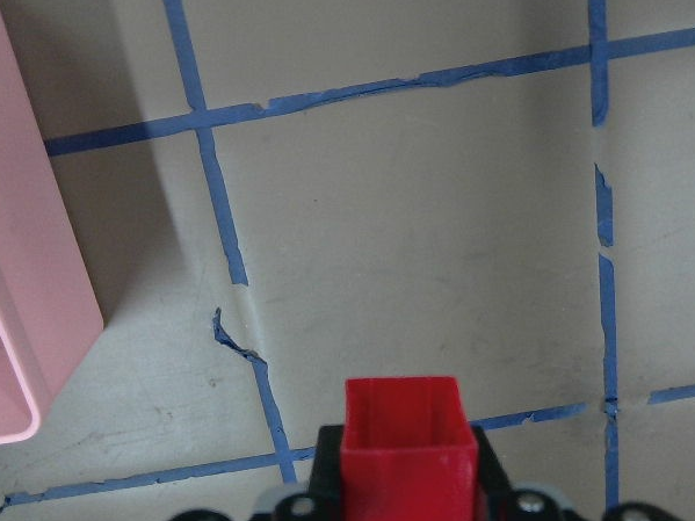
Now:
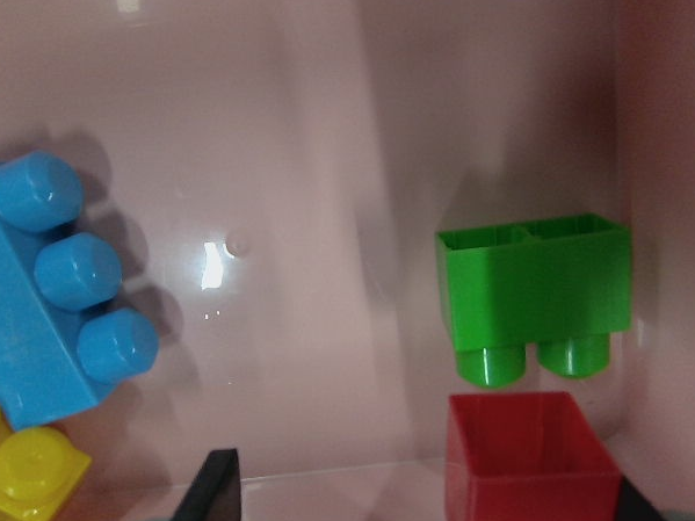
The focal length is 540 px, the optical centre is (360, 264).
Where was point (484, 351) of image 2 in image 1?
out of view
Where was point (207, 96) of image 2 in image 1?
out of view
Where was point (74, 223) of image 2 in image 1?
out of view
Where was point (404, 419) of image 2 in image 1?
out of view
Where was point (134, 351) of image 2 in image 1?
out of view
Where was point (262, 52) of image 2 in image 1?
out of view
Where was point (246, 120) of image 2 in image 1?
out of view
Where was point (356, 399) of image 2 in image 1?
out of view
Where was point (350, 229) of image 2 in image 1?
out of view
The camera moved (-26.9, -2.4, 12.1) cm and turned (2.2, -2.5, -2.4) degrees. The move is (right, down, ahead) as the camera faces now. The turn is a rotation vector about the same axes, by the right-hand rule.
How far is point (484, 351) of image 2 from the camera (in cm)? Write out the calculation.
Same point in image 1: out of view, so can't triangulate
Depth by eye ≈ 19.6 cm
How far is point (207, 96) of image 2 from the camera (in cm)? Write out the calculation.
Same point in image 1: out of view, so can't triangulate
Depth by eye ≈ 20.2 cm
